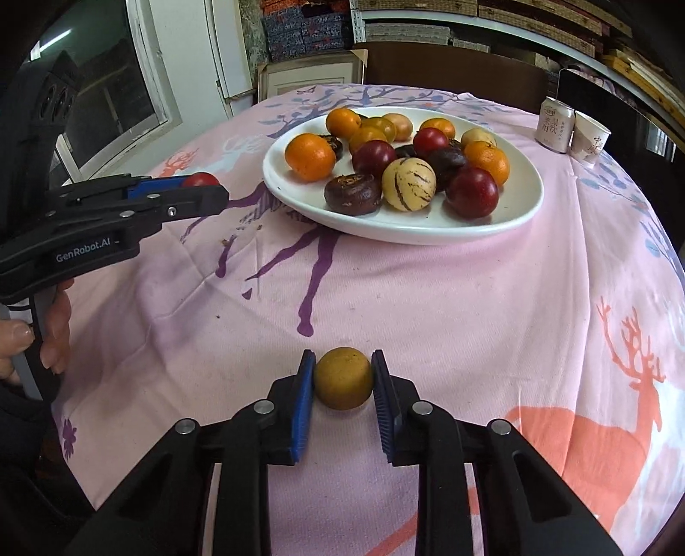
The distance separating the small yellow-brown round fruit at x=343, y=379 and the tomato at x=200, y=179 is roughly 143 mm.
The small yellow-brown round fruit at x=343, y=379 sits 103 mm from the camera.
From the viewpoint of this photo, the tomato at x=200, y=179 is 136 mm away.
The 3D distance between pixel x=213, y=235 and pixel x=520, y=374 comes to 248 mm.
